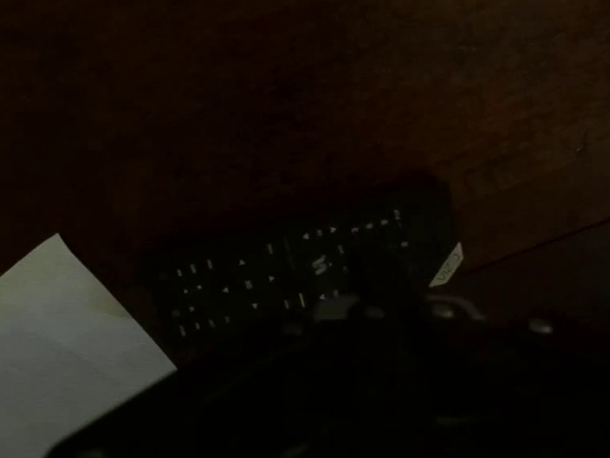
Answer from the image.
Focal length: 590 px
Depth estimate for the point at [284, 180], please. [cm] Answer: 31.8
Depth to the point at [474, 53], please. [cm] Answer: 30.4
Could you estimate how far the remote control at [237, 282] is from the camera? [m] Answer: 0.300
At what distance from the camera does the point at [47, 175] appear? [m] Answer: 0.309
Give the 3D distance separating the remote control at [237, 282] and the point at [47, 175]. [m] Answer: 0.117
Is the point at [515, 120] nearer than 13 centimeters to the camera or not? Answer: no
